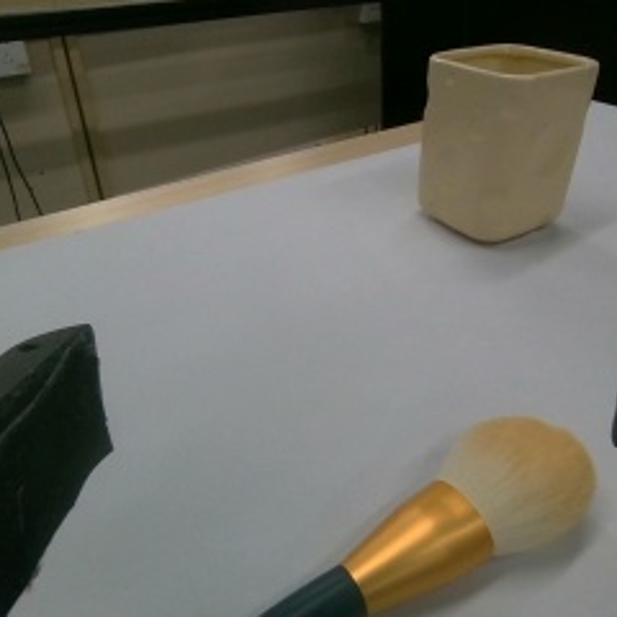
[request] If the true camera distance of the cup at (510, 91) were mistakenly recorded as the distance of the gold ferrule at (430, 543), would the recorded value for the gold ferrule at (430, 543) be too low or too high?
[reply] too high
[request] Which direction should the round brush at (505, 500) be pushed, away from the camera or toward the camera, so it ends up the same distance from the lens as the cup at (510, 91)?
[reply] away from the camera
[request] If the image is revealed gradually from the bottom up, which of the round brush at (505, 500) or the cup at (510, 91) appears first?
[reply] the round brush
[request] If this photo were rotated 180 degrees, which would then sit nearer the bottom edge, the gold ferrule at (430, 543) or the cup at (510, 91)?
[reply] the cup
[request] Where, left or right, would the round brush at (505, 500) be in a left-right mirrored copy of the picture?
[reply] left
